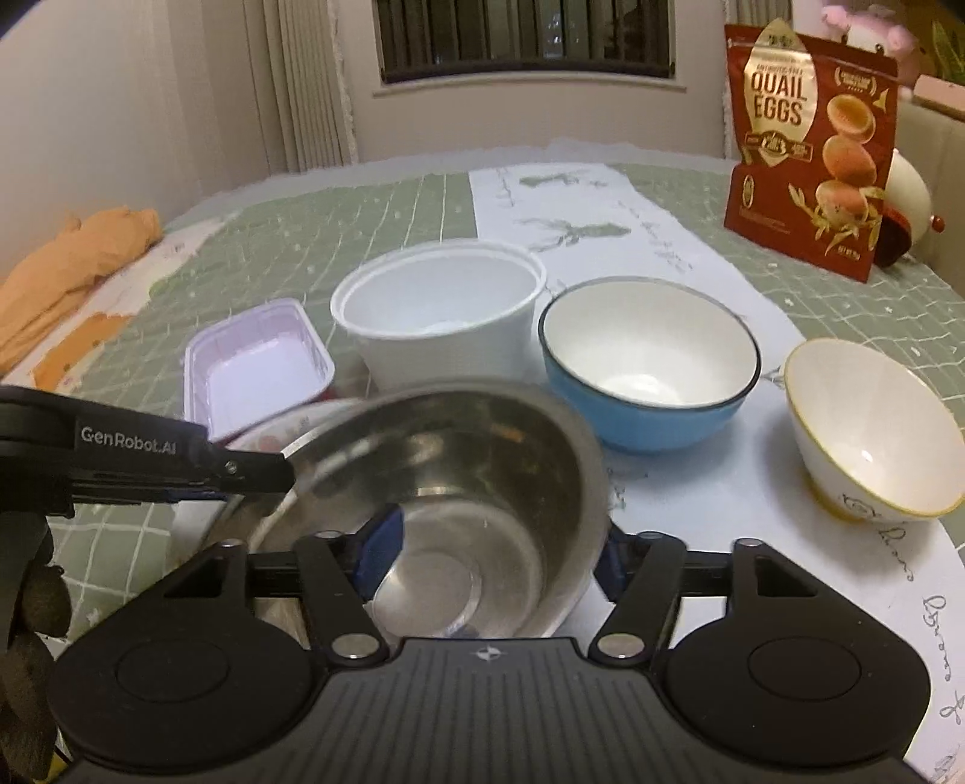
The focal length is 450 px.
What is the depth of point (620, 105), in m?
1.718
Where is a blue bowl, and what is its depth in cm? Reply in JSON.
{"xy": [648, 357], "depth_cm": 31.9}
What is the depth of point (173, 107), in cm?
105.0
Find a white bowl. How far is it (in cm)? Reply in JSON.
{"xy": [433, 311], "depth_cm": 36.8}
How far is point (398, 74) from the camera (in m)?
1.693
